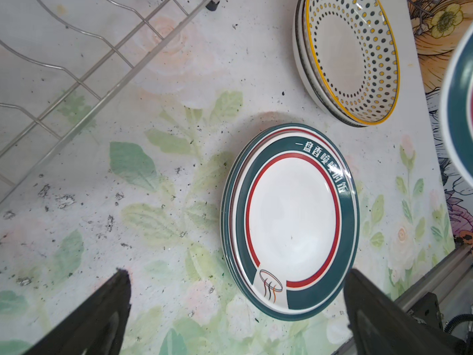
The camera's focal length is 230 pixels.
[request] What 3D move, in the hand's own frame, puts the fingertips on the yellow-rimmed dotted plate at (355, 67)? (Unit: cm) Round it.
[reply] Go 18 centimeters right, 4 centimeters up and 30 centimeters forward.
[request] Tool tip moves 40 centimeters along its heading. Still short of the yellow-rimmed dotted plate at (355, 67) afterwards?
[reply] no
